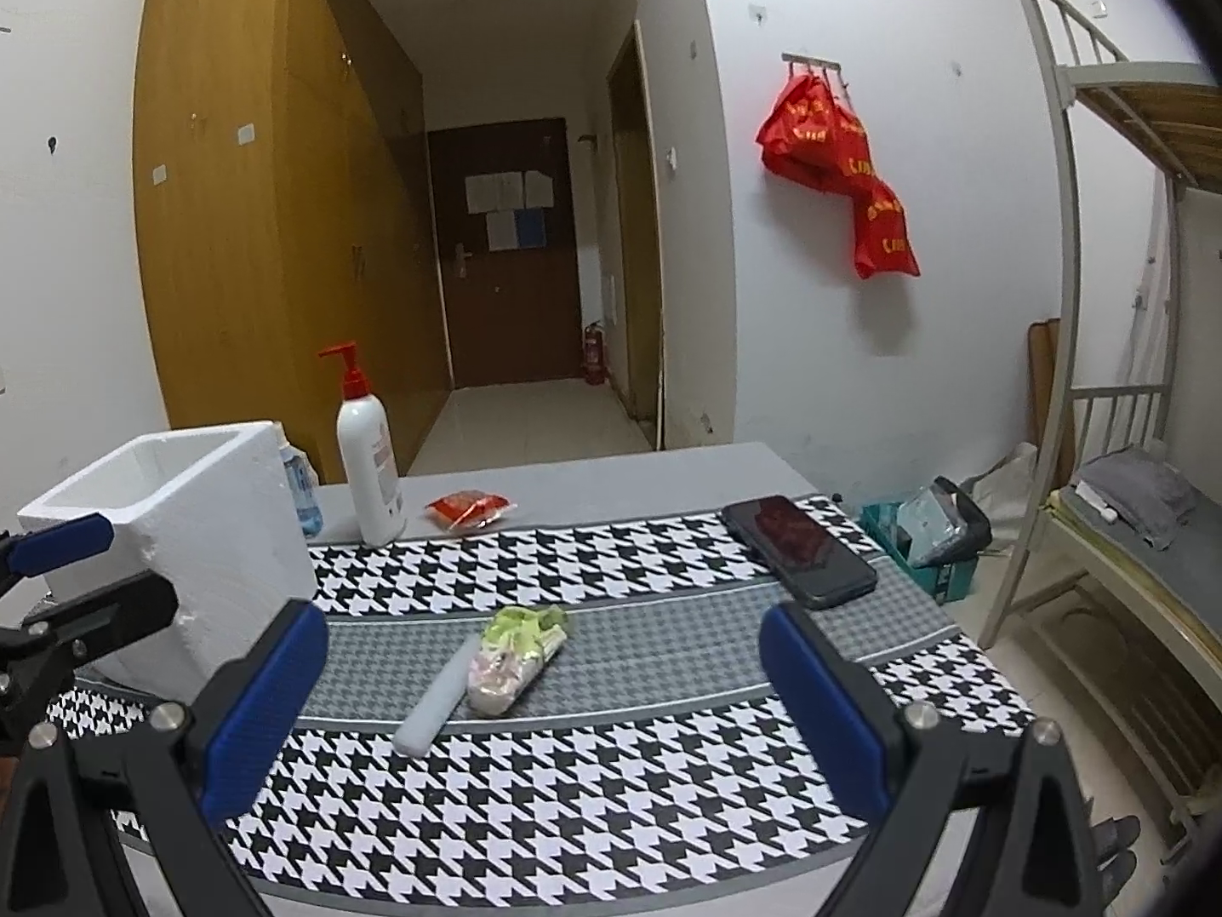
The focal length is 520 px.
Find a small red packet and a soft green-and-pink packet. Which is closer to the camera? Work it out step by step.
Small red packet: pixel (470, 510), depth ≈ 50.4 cm
Soft green-and-pink packet: pixel (514, 659), depth ≈ 30.1 cm
Compare the depths: 30.1 < 50.4
Closer to the camera: soft green-and-pink packet
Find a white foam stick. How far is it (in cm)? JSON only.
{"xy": [437, 697], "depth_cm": 29.8}
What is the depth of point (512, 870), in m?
0.194
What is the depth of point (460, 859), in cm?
20.0
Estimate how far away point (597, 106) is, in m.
2.834
